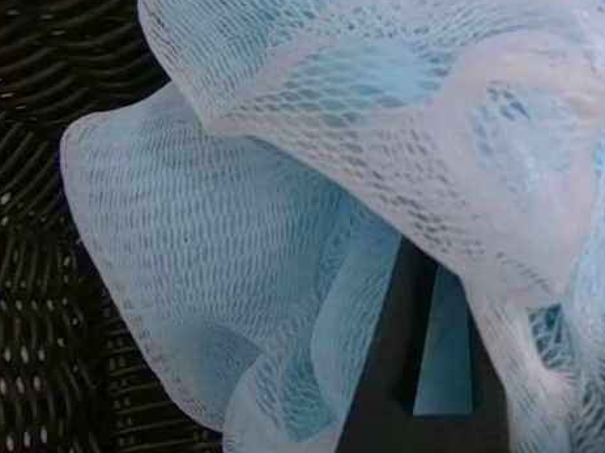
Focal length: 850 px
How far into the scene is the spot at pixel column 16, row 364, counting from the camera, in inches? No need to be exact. The camera is 9 inches from the spot at pixel column 16, row 364.
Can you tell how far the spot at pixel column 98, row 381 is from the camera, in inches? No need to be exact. Around 10 inches.
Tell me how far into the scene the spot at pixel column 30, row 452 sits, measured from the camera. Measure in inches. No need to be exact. The camera is 9 inches from the spot at pixel column 30, row 452.
